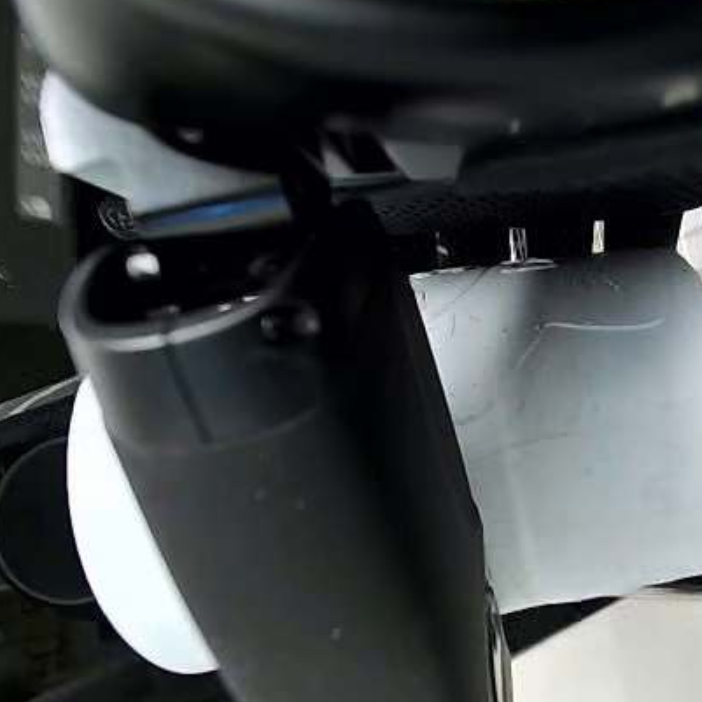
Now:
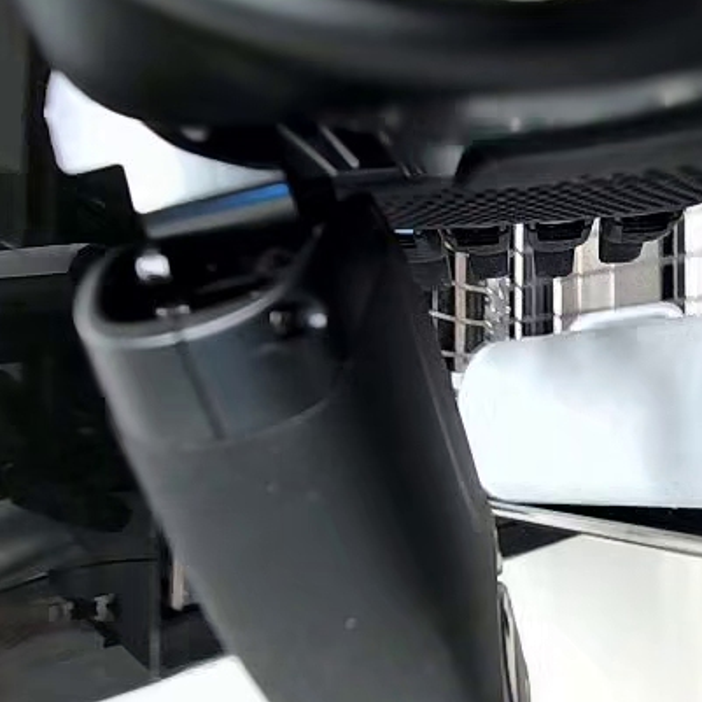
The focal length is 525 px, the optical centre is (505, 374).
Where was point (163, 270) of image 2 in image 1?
on the gripper
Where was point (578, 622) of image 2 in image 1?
[648, 683]
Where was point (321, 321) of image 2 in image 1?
on the gripper
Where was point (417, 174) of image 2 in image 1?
on the gripper
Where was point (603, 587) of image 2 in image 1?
[667, 642]
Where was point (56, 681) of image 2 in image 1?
out of view
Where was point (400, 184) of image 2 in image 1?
on the gripper
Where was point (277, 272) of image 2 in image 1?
on the gripper
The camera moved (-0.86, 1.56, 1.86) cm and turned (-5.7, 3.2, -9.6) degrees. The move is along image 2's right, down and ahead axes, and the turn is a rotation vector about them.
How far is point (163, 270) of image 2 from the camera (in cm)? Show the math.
Match in image 1: it moves with the camera, so can't triangulate
Estimated depth ≈ 5.1 cm
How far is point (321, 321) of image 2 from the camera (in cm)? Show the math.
Match in image 1: it moves with the camera, so can't triangulate
Estimated depth ≈ 4.7 cm
